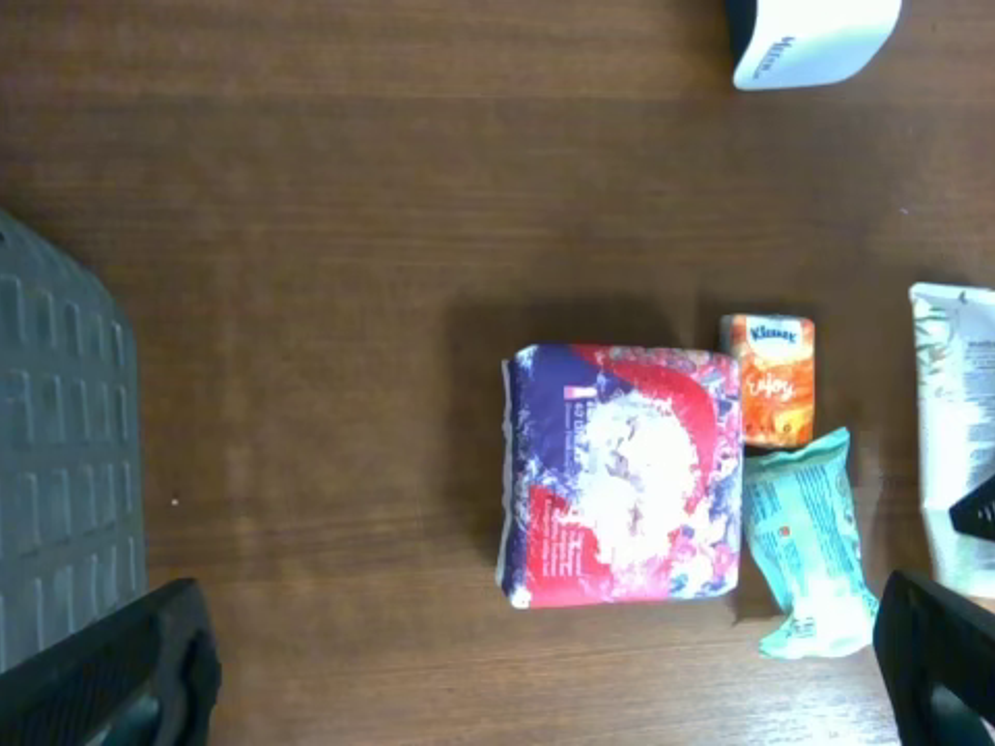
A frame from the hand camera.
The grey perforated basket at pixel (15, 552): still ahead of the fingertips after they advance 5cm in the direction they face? yes
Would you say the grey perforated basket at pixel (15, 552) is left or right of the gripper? left
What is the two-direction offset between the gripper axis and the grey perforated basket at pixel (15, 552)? left: 18.7cm, then down: 8.7cm
